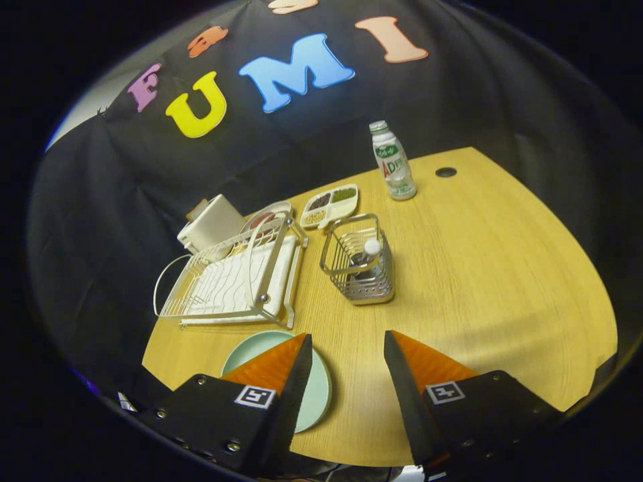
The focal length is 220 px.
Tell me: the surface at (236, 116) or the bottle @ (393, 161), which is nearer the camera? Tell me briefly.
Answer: The bottle @ (393, 161).
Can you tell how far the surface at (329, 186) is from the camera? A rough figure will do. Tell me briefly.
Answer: 0.71 m from the camera.
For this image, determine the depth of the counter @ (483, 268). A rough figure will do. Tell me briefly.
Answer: About 0.24 m from the camera.
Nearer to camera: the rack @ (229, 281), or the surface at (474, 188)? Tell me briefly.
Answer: The surface at (474, 188) is closer.
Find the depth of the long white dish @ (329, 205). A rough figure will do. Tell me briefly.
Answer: Close to 0.55 m.
